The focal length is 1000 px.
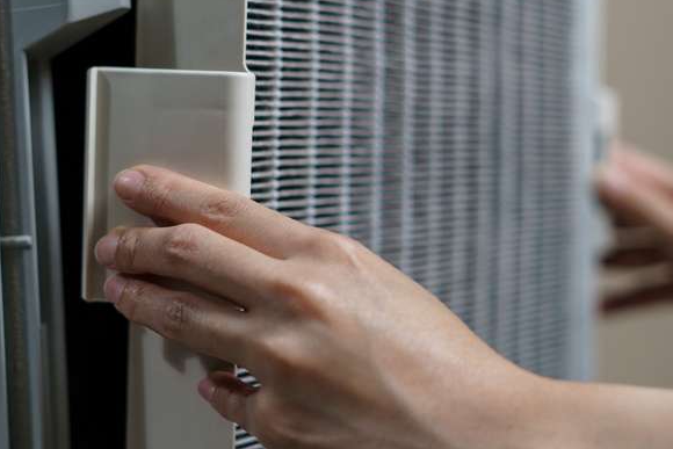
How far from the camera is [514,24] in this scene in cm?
74

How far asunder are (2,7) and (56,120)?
0.08m

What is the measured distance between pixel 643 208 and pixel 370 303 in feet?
2.00

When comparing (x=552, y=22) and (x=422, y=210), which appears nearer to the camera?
(x=422, y=210)

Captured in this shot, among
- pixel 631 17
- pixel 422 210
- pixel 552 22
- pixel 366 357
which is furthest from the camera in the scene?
pixel 631 17

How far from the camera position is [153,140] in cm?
46

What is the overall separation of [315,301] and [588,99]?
0.50 meters

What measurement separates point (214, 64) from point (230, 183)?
0.19 ft

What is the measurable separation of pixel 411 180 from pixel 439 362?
195 millimetres

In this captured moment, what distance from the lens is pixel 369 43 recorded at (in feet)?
1.87

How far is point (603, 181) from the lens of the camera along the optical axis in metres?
0.95

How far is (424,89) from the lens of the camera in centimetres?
63

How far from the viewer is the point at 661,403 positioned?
1.56ft

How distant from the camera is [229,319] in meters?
0.44

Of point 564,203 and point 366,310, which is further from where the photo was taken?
point 564,203

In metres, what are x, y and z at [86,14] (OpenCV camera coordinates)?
(-0.11, -0.10, 0.45)

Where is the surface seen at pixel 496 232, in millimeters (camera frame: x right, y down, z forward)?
(116, 6, 736)

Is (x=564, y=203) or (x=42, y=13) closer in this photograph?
(x=42, y=13)

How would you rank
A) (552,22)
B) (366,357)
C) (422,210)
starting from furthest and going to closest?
(552,22), (422,210), (366,357)

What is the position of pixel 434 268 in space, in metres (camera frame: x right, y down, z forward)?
(0.06, 0.03, 0.66)

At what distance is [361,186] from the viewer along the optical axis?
577 millimetres

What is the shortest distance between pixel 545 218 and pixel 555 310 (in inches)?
3.2

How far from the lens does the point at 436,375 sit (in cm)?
45
